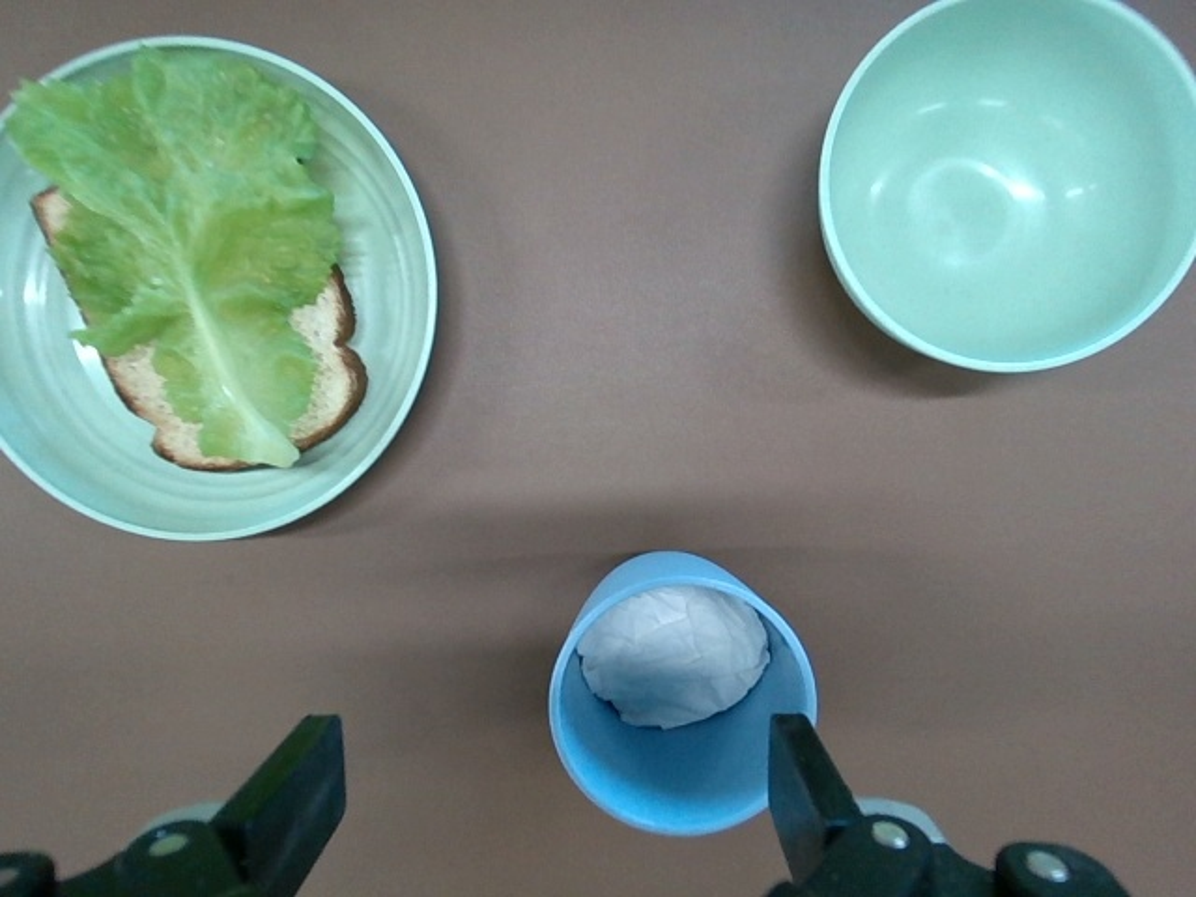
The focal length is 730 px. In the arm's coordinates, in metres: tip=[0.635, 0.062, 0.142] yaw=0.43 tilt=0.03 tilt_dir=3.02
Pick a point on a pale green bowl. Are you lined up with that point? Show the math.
Pale green bowl: at (1013, 178)
Going straight down, the gripper lands at: (574, 651)
Error right in the picture ≈ 0.174 m
Error up in the picture ≈ 0.162 m
Picture right, in the arm's axes = (cos(yaw), sin(yaw)) = (cos(0.43), sin(0.43)) = (0.909, 0.417)
Picture up, in the arm's axes = (-sin(yaw), cos(yaw)) = (-0.417, 0.909)
Move = error right × picture right + error up × picture up = 0.174 × (0.909, 0.417) + 0.162 × (-0.417, 0.909) = (0.091, 0.220) m
Goal = tip + move = (0.635, 0.062) + (0.091, 0.220) = (0.726, 0.282) m
Distance to move = √(0.091² + 0.220²) = 0.238 m
Lined up (within 0.02 m)? 0.238 ≥ 0.02, so no
